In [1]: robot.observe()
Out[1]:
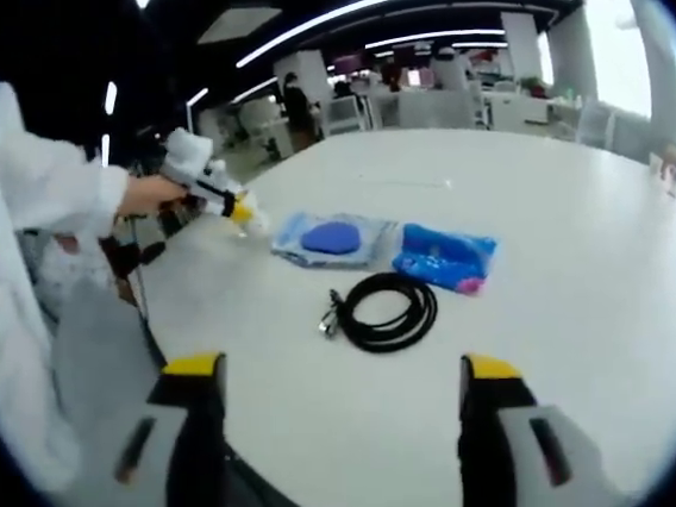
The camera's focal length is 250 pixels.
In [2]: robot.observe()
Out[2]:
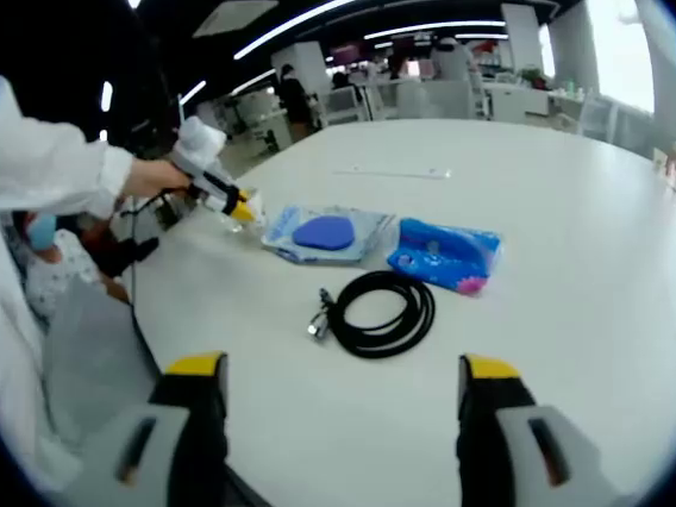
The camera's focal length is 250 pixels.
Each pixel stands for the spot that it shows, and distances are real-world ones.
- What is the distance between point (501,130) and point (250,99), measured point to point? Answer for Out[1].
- ~5.142 m
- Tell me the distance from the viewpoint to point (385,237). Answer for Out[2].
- Around 0.364 m.
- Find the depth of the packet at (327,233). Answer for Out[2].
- Close to 0.388 m.
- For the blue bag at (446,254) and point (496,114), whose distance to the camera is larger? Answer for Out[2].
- Point (496,114) is the farther one.
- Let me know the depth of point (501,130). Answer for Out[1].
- I'd estimate 2.139 m.
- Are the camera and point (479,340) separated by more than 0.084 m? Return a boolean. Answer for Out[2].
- True
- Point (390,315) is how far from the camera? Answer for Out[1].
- Its depth is about 0.277 m.
